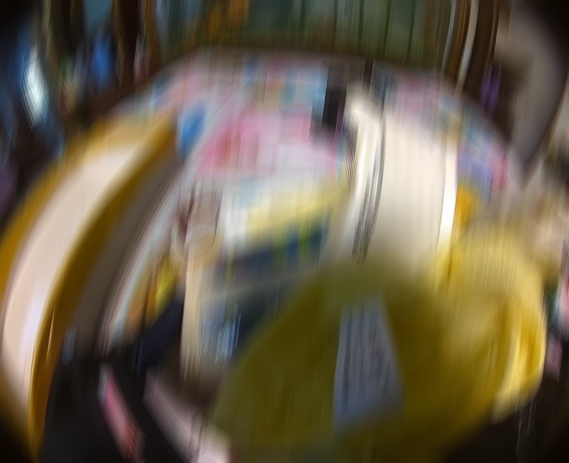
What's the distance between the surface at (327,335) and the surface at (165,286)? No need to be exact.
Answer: Approximately 97 millimeters.
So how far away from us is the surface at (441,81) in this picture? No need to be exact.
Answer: Close to 755 millimeters.
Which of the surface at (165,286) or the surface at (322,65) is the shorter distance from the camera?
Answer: The surface at (165,286) is the nearer one.
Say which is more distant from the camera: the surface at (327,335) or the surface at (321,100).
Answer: the surface at (321,100)
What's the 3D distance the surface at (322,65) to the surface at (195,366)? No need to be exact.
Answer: I'd say 611 millimeters.
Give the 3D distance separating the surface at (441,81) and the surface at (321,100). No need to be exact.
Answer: Looks like 1175 millimeters.
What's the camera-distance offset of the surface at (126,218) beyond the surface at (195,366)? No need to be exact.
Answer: Close to 35 millimeters.
